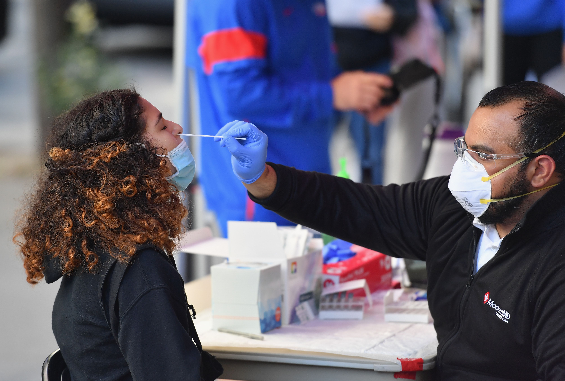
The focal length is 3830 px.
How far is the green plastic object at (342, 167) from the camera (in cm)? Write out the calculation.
Edges: (341, 157), (345, 178)
Physical size ≈ 4.1 cm
Size in pixels = √((345 - 341)² + (178 - 157)²) = 21 px
Distance from the camera = focal length · physical size / size in pixels = 3830 · 4.1 / 21 = 747.8 cm
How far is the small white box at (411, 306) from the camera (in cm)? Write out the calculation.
Edges: (383, 304), (428, 306)
Physical size ≈ 8.1 cm
Size in pixels = √((428 - 383)² + (306 - 304)²) = 45 px
Distance from the camera = focal length · physical size / size in pixels = 3830 · 8.1 / 45 = 689.4 cm
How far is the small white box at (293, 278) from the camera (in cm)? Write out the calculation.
Edges: (283, 227), (283, 324)
Physical size ≈ 17.6 cm
Size in pixels = 324 - 227 = 97 px
Distance from the camera = focal length · physical size / size in pixels = 3830 · 17.6 / 97 = 694.9 cm
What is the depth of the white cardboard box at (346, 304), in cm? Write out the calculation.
Edges: (319, 301), (372, 301)
Physical size ≈ 9.5 cm
Size in pixels = 372 - 319 = 53 px
Distance from the camera = focal length · physical size / size in pixels = 3830 · 9.5 / 53 = 686.5 cm
